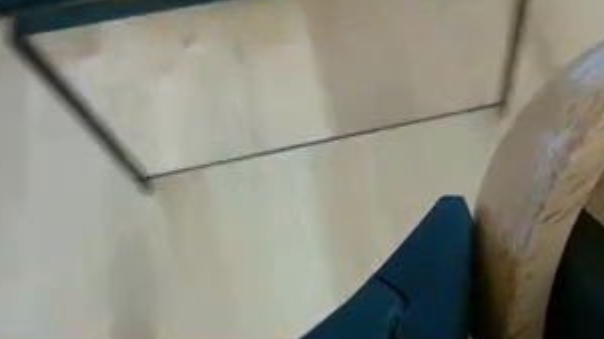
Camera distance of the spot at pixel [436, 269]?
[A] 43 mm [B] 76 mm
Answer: B
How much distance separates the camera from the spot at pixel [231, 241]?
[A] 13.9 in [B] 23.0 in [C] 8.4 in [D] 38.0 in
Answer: A
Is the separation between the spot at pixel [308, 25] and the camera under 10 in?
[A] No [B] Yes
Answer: A
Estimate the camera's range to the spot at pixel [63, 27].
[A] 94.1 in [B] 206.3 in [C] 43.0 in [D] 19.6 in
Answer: D
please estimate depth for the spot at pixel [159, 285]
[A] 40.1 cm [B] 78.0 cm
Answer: A
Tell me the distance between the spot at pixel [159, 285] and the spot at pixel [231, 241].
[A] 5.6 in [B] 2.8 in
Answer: B
